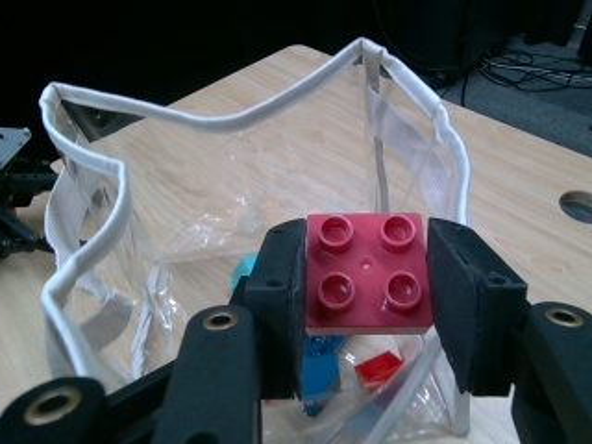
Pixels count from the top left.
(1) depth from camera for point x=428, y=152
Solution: 24.9 cm.
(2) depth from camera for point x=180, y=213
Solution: 46.7 cm.
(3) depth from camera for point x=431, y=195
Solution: 24.6 cm.
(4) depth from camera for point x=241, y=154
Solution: 52.9 cm.
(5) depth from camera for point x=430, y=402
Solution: 29.3 cm.
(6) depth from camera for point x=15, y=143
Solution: 38.9 cm.
